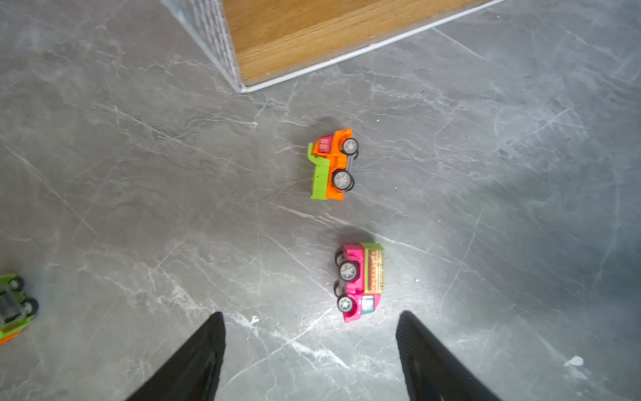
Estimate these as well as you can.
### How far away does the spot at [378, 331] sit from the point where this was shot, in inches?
7.1 in

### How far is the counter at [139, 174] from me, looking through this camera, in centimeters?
19.6 cm

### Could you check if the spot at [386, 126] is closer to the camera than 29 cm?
yes

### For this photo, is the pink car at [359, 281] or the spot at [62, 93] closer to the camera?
the pink car at [359, 281]

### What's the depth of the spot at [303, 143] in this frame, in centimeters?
18.4 cm

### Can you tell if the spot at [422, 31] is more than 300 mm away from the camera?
no

